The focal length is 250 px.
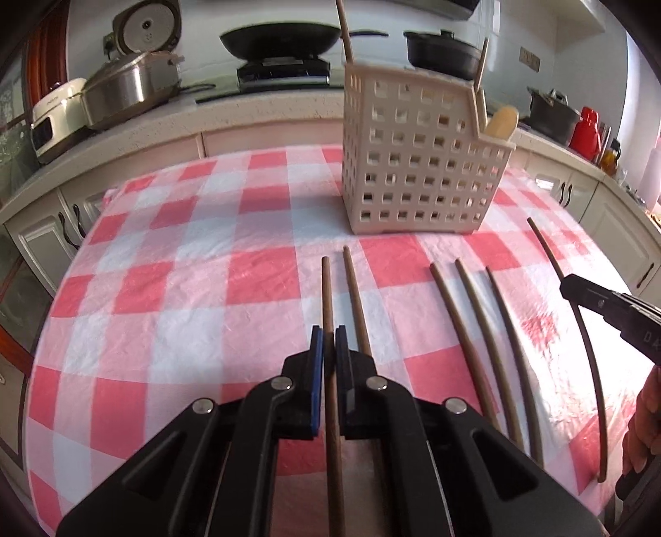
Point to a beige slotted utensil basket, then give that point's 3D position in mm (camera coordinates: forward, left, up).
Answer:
[421,165], at (179, -72, 84)

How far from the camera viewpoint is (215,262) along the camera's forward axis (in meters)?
0.200

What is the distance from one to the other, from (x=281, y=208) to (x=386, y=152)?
0.128 m

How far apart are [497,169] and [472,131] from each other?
5.3 centimetres

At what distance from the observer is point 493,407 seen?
0.121 m

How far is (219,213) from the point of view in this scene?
0.251 m

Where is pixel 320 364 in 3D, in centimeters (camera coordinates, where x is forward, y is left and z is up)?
(9.3, 0.3, -3.5)

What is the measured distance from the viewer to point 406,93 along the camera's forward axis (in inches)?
5.32

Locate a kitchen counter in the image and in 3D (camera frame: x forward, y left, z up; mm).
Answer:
[247, 111], at (310, 121, 237)

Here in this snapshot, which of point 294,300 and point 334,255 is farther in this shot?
point 334,255

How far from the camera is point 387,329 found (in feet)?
0.539

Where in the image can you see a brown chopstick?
[328, 298]

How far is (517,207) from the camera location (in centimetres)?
30.0

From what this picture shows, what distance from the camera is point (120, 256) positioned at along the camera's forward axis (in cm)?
20.4

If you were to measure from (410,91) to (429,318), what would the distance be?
15.9cm

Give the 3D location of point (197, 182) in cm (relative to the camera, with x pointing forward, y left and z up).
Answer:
(30.3, 18.1, 12.3)

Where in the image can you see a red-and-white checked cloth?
(186, 269)

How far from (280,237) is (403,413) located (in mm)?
189

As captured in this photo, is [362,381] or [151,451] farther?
[362,381]

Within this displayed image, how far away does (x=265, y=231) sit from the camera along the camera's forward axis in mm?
230

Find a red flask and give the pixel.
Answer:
(586, 128)

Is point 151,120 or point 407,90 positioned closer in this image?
point 407,90

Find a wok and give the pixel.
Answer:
(281, 39)
